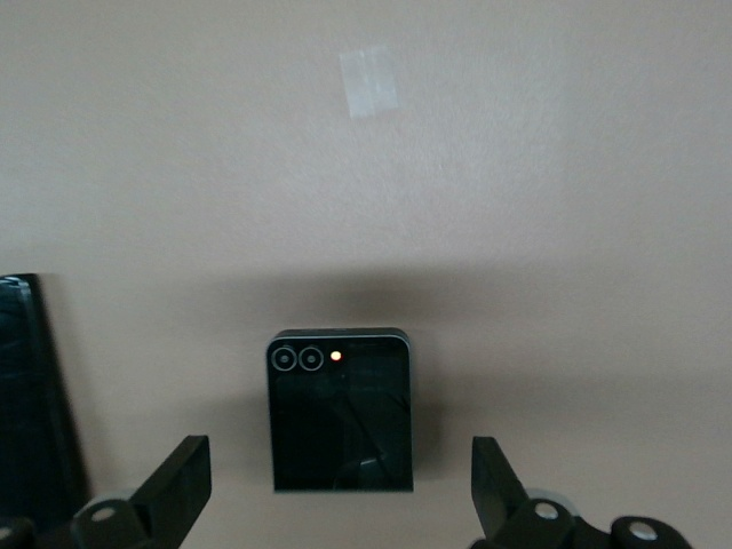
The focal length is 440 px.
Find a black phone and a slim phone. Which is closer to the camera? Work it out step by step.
Black phone: at (339, 382), depth ≈ 20.9 cm
Slim phone: at (44, 486), depth ≈ 23.6 cm
Depths: 20.9 < 23.6
Closer: black phone
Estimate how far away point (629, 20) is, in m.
0.202
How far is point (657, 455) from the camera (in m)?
0.230
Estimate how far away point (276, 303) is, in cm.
22.6
